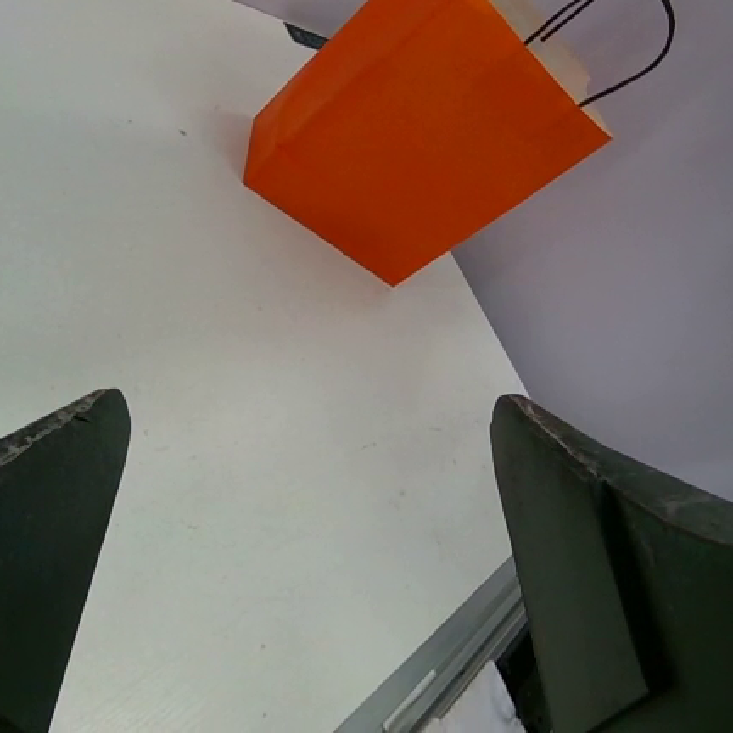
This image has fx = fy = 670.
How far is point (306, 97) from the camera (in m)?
0.60
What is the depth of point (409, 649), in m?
0.50
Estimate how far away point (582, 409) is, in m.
0.87
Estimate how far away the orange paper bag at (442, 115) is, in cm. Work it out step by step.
Real size ≈ 28.2 cm
Endpoints: (322, 236), (540, 18)
Size in the image = √((540 − 322)² + (236 − 18)²) = 308 px
Distance from the camera = focal length × real size / size in the image = 670 × 28.2 / 308 = 61.3 cm
